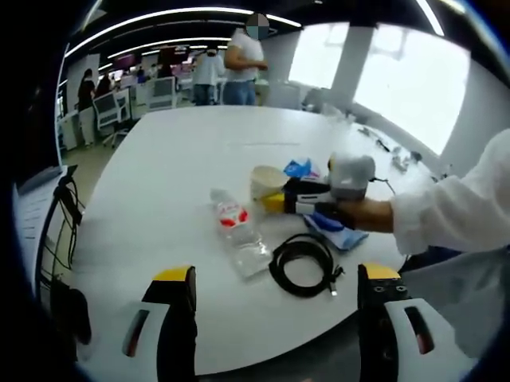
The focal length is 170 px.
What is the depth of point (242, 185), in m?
0.40
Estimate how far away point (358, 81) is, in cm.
206.2
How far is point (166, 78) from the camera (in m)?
1.55
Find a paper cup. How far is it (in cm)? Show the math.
Location: (268, 179)
Edges: (250, 182), (286, 182)
Size in pixels = 286 - 250 = 36 px
Physical size: about 6.5 cm
Distance from the camera = focal length * physical size / size in pixels = 170 * 6.5 / 36 = 30.7 cm
